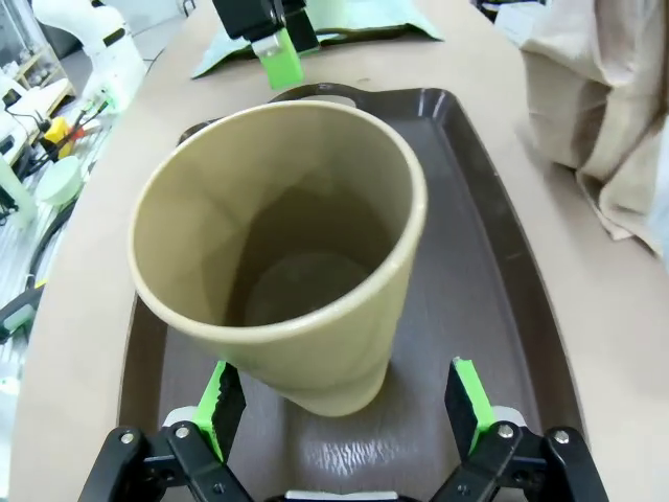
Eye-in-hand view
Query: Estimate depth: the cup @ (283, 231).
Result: approximately 14.8cm
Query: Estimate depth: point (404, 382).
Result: approximately 22.3cm
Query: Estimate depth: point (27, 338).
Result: approximately 44.7cm
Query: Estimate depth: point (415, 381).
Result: approximately 22.3cm
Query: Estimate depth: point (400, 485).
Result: approximately 18.9cm
